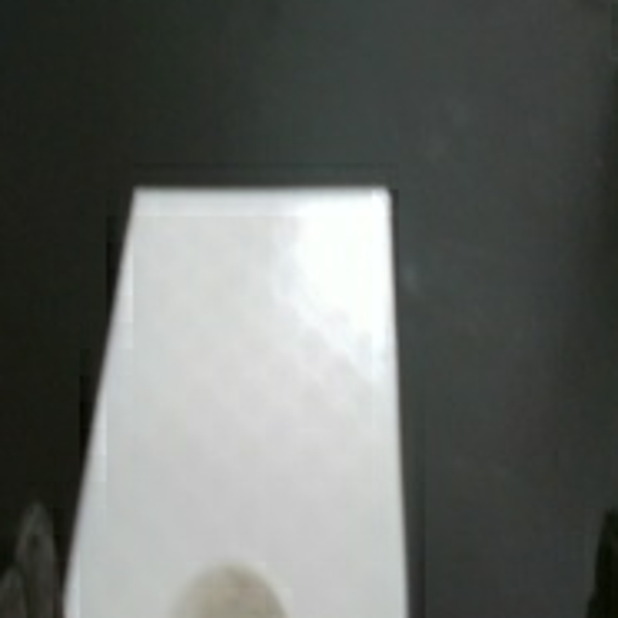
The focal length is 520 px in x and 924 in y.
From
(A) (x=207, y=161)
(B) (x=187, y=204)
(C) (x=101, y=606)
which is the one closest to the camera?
(C) (x=101, y=606)

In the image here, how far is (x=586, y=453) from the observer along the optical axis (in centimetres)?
12.2

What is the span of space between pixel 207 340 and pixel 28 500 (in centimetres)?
6.1

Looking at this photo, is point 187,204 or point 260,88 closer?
point 187,204

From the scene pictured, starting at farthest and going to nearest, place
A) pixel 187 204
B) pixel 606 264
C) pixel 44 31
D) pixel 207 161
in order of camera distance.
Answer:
pixel 44 31
pixel 207 161
pixel 606 264
pixel 187 204

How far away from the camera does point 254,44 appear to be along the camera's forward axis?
179 millimetres

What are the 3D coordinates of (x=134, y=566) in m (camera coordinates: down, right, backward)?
(0.025, -0.030, -0.089)

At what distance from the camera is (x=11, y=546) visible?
7.0cm

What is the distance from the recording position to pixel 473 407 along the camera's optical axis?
12.8 centimetres

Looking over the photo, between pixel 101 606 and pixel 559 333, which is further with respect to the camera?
pixel 559 333

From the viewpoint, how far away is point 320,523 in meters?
0.089

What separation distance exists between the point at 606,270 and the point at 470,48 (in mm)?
58

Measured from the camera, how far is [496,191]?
14.9cm

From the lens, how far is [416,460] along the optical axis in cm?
12.4

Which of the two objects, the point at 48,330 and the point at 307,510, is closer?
the point at 307,510

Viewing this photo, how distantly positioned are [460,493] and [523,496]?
14 millimetres

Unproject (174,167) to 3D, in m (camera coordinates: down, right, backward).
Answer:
(-0.025, -0.042, -0.163)

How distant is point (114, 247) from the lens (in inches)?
6.08

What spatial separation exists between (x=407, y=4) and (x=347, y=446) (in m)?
0.115

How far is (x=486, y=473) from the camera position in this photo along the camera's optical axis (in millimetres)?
122

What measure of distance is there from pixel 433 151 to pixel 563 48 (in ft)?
0.157

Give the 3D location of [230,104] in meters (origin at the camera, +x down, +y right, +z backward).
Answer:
(-0.038, -0.026, -0.170)

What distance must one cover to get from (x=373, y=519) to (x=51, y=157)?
13.4 centimetres
